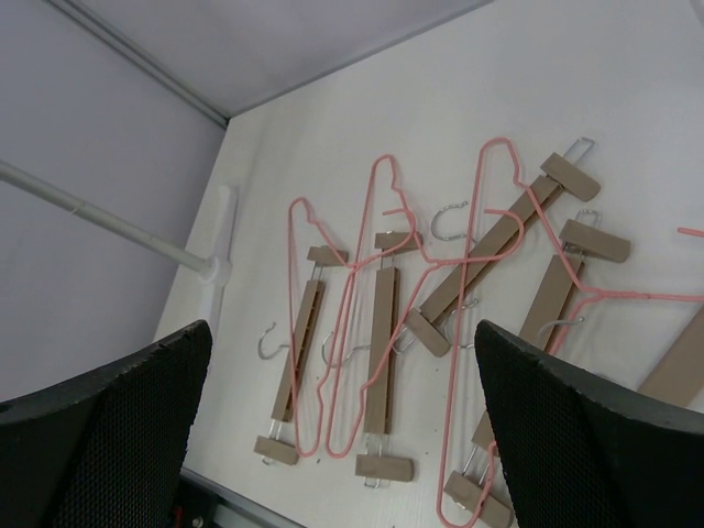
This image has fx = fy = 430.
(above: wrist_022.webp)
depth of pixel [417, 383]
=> Looking through the camera, pixel [417, 383] is about 17.7 inches away.
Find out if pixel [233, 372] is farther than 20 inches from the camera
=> yes
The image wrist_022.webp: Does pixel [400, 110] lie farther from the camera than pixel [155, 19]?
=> no
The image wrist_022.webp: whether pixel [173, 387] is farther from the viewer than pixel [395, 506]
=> no
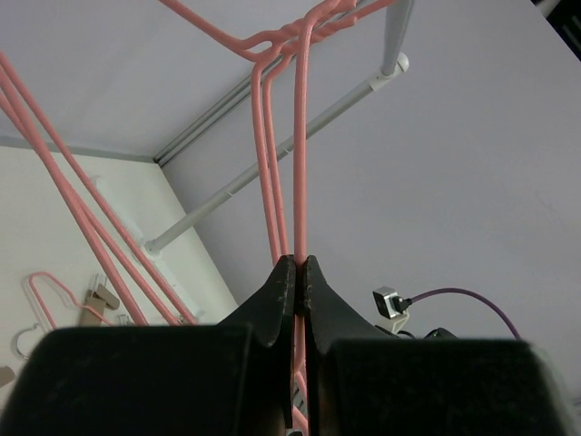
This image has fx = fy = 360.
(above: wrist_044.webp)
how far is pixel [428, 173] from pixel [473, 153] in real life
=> The distance of pixel [473, 153] from pixel [428, 173] is about 4.0 inches.
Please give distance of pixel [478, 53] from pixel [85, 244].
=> The straight-line distance between pixel [478, 53] and pixel [85, 244] is 34.9 inches.
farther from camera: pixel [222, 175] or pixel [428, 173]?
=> Of pixel [222, 175] and pixel [428, 173], the one sitting further away is pixel [222, 175].
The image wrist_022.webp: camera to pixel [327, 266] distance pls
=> The z-distance from the camera to pixel [327, 266] is 23.7 inches.
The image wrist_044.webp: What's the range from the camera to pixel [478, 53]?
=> The range from the camera to pixel [478, 53] is 30.0 inches.
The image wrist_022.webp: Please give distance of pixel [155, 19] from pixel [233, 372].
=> Measured in 3D, the distance from pixel [155, 19] to pixel [233, 372] is 26.6 inches.
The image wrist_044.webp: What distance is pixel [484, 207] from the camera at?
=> Measured from the camera, pixel [484, 207] is 30.8 inches away.
